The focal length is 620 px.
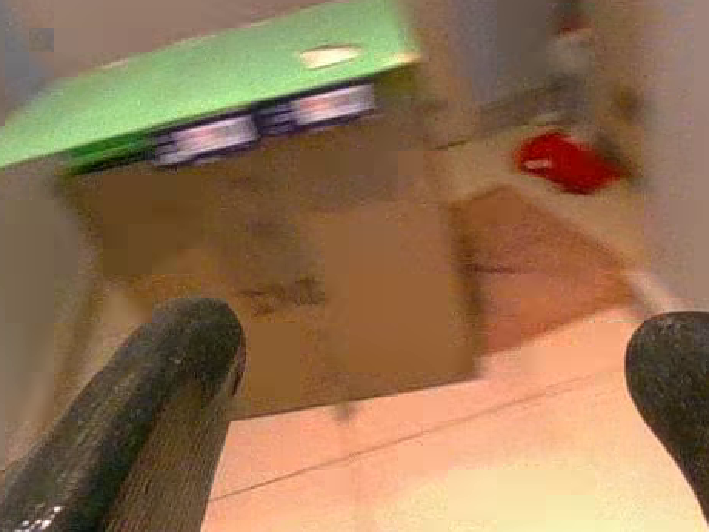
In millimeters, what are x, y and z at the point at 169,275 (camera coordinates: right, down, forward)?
(-270, 16, 928)

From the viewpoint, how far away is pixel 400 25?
85.5 cm

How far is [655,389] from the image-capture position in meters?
0.089

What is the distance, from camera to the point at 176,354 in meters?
0.080

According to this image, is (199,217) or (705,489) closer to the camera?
(705,489)

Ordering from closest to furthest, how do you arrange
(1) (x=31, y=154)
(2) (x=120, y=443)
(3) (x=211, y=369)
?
(2) (x=120, y=443)
(3) (x=211, y=369)
(1) (x=31, y=154)

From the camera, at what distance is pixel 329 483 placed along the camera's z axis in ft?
3.052

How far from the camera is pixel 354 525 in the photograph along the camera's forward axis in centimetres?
86.8

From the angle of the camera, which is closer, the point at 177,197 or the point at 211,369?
the point at 211,369

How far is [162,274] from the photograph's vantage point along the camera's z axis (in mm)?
928

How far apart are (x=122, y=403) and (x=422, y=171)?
2.535 feet

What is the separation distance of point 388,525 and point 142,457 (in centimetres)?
86.2

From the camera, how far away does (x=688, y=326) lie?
3.26 inches

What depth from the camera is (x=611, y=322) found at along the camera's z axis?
3.363 ft

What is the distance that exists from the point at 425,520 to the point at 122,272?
56.2cm

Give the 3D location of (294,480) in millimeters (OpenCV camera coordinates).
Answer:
(-94, 332, 954)

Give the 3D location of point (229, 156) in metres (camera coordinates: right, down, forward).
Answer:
(-0.146, -0.128, 0.745)

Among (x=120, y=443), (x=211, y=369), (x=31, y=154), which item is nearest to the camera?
(x=120, y=443)

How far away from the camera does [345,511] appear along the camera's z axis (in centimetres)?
88.6

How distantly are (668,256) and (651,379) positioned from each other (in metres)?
0.883

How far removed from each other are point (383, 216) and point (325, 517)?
1.447 feet

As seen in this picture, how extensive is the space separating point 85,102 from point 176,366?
3.132ft
